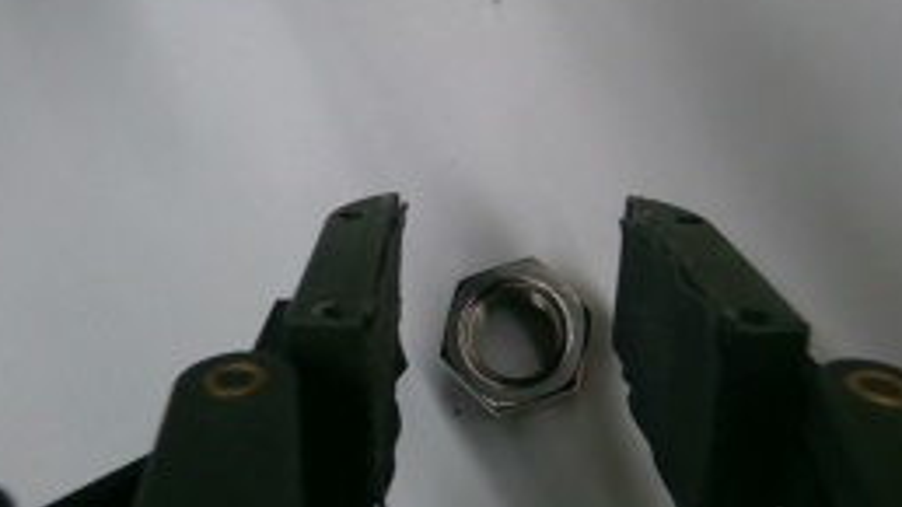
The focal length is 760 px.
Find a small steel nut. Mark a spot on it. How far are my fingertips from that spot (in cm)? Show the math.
Where the fingertips would meet: pixel (496, 243), depth ≈ 11.2 cm
Small steel nut: pixel (515, 284), depth ≈ 11.2 cm
Ahead = object depth − fingertip depth = 11.2 − 11.2 = 0.0 cm
Right of the fingertips ≈ 0.3 cm
Down from the fingertips ≈ 0.6 cm
Distance = √(ahead² + right² + down²) = √(0.0² + 0.3² + 0.6²) = 0.7 cm
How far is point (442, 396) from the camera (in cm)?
12.0
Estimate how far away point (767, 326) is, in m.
0.068
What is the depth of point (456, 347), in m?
0.110
